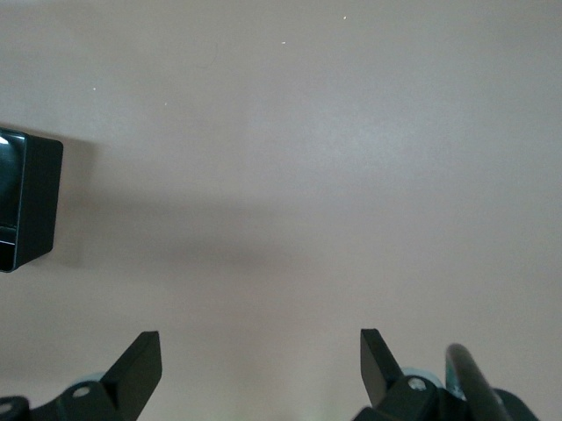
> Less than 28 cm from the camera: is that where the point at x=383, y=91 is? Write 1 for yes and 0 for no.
0
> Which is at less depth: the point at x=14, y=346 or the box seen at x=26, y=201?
The box seen at x=26, y=201
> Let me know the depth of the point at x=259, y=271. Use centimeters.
66.3 cm
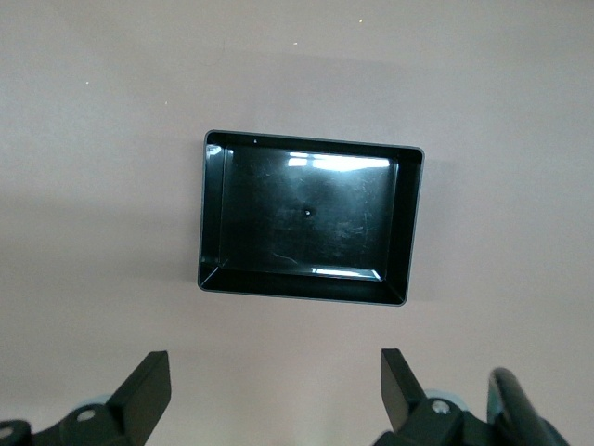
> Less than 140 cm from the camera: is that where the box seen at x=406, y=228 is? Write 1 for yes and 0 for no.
1
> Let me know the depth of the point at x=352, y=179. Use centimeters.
62.4 cm
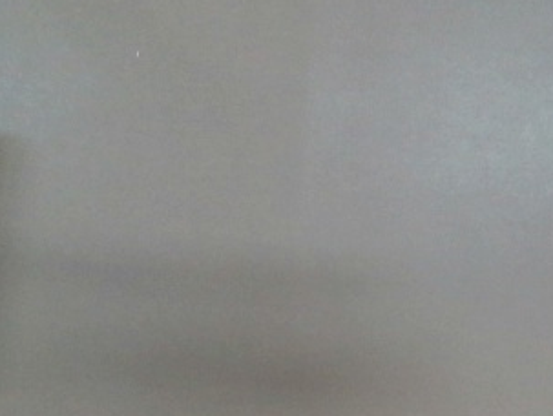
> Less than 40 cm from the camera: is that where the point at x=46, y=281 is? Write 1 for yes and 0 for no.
0
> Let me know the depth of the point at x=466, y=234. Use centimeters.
61.6 cm
